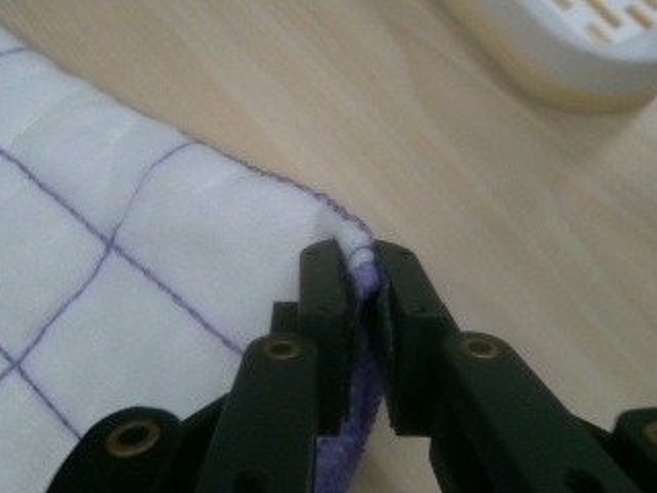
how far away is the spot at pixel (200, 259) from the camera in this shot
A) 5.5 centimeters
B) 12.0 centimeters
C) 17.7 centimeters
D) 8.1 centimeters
B
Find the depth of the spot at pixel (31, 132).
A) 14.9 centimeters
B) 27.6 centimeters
A
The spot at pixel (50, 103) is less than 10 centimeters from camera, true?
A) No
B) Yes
A
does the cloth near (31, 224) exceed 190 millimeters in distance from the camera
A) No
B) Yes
A
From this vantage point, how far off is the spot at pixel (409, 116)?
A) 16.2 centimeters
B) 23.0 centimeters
A
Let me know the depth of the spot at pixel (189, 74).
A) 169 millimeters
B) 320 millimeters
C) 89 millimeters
A
